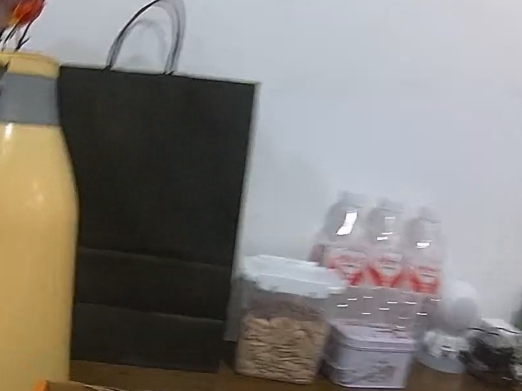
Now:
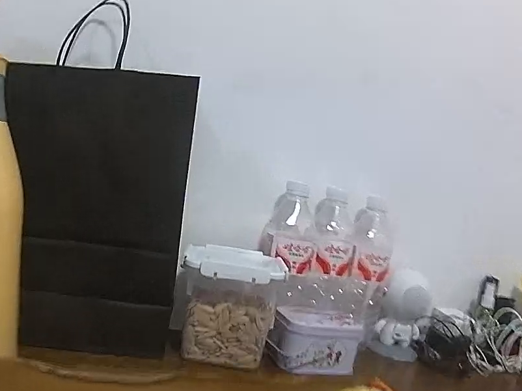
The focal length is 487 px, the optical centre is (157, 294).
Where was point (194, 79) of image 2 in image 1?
[250, 85]
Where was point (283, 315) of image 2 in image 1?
[337, 328]
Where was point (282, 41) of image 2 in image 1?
[334, 46]
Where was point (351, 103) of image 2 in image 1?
[403, 110]
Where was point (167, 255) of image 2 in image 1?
[221, 267]
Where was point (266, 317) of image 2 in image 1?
[320, 331]
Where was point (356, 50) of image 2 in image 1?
[407, 56]
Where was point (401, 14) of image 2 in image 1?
[450, 19]
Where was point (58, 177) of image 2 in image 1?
[110, 186]
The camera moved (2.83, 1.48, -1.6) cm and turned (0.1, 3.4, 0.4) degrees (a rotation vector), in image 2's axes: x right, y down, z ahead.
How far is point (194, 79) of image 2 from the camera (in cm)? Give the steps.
Match in image 1: (250, 85)
Lens distortion: too large to triangulate
Depth ≈ 48.4 cm
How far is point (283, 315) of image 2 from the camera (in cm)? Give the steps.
Match in image 1: (337, 328)
Lens distortion: too large to triangulate
Depth ≈ 58.5 cm
